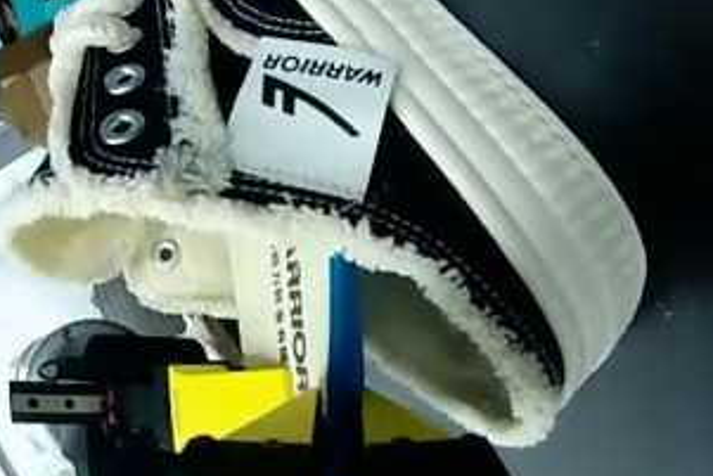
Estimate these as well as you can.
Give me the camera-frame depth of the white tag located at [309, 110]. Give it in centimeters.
The camera is 11.0 centimeters from the white tag located at [309, 110].
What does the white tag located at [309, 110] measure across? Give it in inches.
Somewhere near 1.3 inches.
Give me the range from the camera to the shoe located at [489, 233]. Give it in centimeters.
I'd say 10.3 centimeters.
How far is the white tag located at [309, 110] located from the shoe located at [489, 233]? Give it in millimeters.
About 48 millimeters apart.
